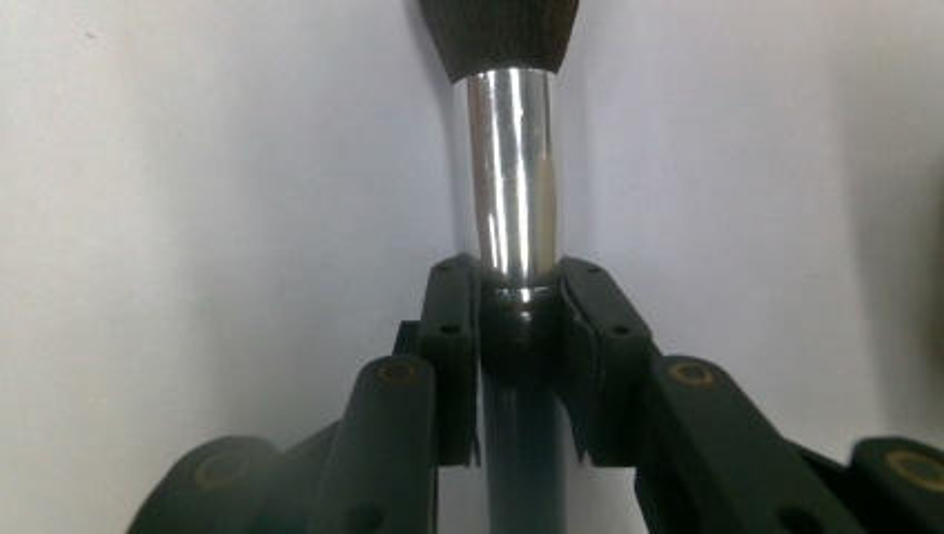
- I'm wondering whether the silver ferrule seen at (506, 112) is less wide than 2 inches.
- yes
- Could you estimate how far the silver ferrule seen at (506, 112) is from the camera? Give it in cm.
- ~7.9 centimetres
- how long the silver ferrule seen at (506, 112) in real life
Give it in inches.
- ~1.4 inches
